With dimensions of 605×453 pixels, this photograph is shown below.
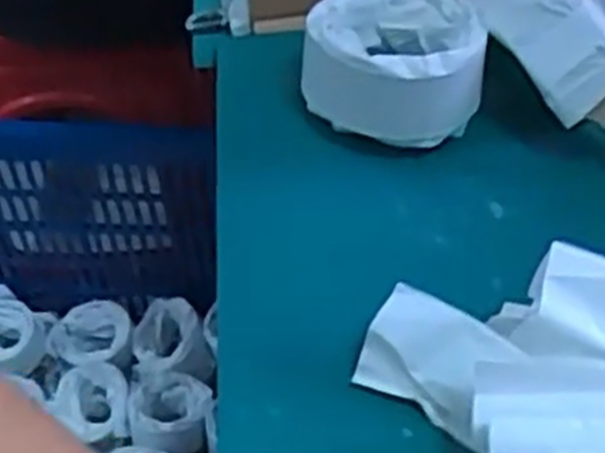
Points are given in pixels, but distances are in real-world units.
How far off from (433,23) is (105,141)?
58.3cm

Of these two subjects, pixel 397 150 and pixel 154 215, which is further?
pixel 154 215

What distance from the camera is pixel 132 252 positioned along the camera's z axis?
1213mm

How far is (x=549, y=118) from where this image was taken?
53.1 centimetres

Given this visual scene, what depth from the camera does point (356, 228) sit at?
50.5cm

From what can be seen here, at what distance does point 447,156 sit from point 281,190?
3.65 inches

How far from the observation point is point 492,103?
536 millimetres

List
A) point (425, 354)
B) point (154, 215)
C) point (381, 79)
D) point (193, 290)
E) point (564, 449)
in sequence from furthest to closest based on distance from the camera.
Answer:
point (193, 290), point (154, 215), point (381, 79), point (425, 354), point (564, 449)

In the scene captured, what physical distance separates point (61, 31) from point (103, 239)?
285mm

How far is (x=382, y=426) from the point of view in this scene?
16.92 inches

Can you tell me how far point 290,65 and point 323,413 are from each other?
9.01 inches

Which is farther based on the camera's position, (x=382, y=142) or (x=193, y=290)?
(x=193, y=290)

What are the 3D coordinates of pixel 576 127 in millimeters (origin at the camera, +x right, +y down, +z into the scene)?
(145, -52, 526)

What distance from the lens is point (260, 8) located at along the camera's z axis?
0.618m

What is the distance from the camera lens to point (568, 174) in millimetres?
520

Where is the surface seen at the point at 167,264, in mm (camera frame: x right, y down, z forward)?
(-171, 48, 1219)

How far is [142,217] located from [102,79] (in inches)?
6.56

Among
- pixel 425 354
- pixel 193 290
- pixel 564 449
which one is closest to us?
pixel 564 449

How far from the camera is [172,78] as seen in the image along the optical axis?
3.461 feet

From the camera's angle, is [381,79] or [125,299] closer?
[381,79]

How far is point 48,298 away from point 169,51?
1.391 ft

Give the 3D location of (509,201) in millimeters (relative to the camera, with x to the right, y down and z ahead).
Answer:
(107, -13, 512)

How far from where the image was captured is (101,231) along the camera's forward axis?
3.812 feet
